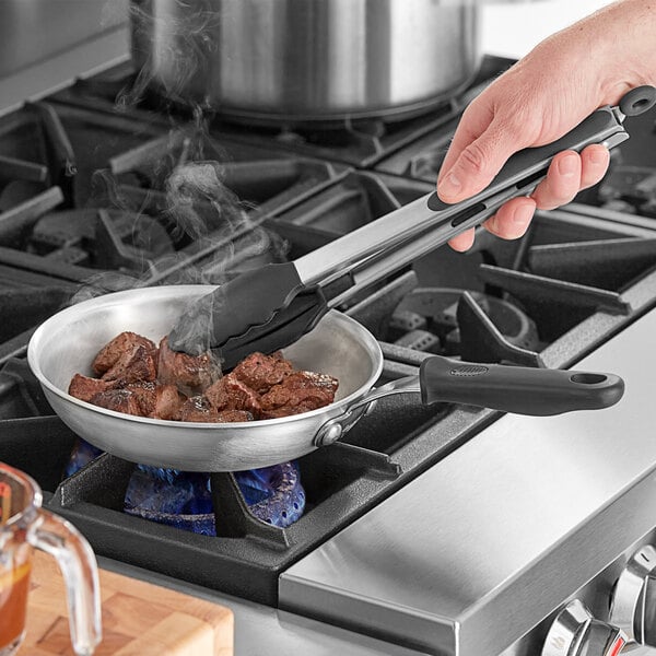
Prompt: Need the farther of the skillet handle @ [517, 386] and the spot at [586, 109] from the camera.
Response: the spot at [586, 109]

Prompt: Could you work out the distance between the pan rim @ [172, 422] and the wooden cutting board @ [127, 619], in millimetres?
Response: ~152 millimetres

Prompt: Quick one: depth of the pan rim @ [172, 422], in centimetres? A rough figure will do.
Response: Around 131 centimetres.

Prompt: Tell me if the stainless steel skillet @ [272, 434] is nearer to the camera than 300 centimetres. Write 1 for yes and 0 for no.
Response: 1

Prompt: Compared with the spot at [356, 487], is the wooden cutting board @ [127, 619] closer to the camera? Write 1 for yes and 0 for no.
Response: 1

